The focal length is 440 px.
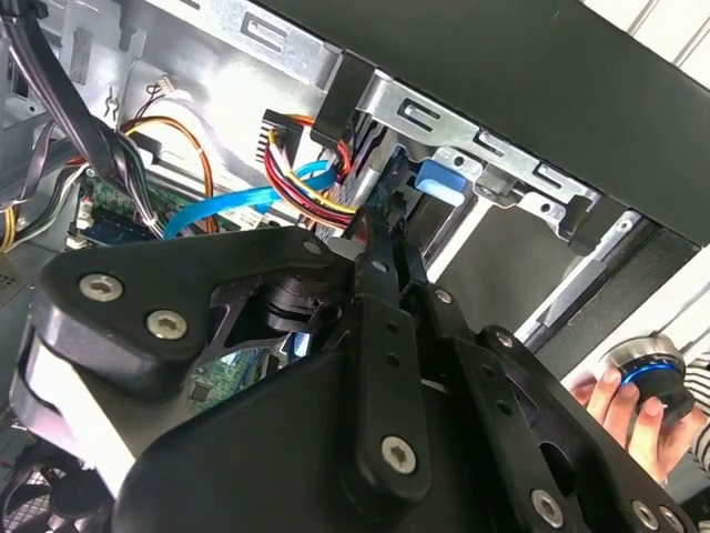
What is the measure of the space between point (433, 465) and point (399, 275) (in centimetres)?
7.3

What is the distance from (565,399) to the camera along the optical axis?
0.338 feet

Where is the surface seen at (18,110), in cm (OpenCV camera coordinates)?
(-15.9, -7.3, 20.6)

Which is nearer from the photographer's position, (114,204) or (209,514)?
(209,514)

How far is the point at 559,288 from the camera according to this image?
6.27 inches

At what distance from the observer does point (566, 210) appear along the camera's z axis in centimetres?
15.0

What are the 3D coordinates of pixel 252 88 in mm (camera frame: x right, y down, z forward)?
(-64, -112, 279)

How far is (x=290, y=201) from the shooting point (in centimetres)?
16.2

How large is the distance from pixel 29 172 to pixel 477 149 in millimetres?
217

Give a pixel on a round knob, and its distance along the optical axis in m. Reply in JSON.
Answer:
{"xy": [649, 371], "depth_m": 0.377}

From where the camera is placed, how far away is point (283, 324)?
0.355 feet

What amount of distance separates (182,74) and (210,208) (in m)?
0.129

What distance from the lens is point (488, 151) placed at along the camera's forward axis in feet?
0.428

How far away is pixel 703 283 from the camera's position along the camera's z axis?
0.363m

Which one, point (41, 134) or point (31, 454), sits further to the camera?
point (31, 454)

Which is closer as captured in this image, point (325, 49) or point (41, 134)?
point (325, 49)

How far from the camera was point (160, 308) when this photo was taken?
0.072 metres

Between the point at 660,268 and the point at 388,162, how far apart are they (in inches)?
3.86
